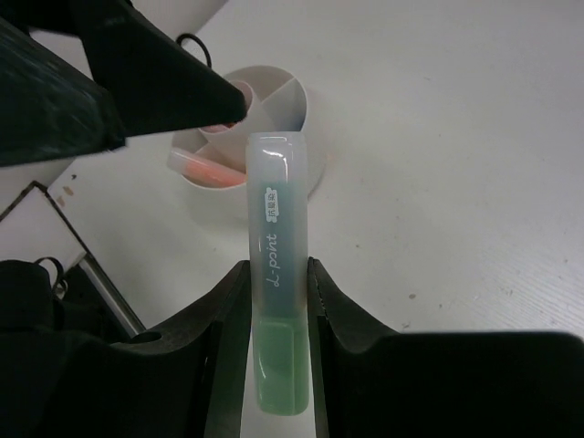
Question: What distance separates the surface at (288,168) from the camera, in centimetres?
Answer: It's 13.8 centimetres away.

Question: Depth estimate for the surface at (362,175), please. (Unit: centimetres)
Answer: The depth is 39.1 centimetres.

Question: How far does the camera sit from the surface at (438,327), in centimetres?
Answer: Estimated at 30.7 centimetres.

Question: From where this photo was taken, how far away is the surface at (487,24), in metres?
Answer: 0.419 metres or so.

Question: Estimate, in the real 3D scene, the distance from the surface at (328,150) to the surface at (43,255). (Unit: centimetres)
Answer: Estimated: 42.3 centimetres.

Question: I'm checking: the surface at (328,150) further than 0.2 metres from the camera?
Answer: Yep

